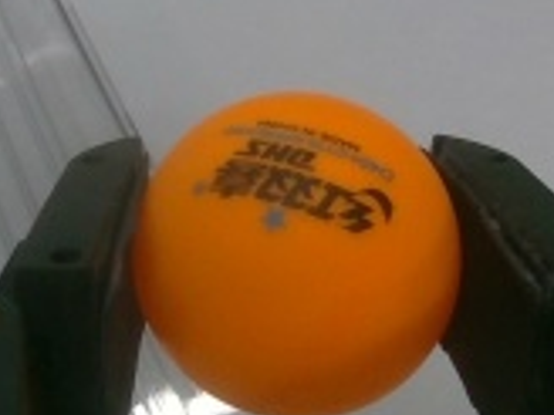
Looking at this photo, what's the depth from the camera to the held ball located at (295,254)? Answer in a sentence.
The camera sees the held ball located at (295,254) at a depth of 6.9 cm.
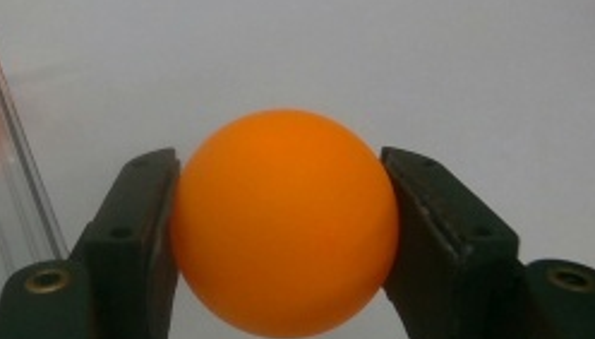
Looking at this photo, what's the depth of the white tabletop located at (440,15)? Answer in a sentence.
The camera sees the white tabletop located at (440,15) at a depth of 32.9 cm.
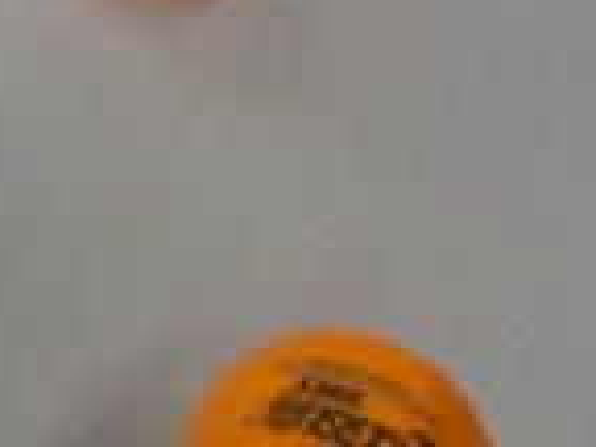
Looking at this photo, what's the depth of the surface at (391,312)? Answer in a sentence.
The camera sees the surface at (391,312) at a depth of 15.9 cm.
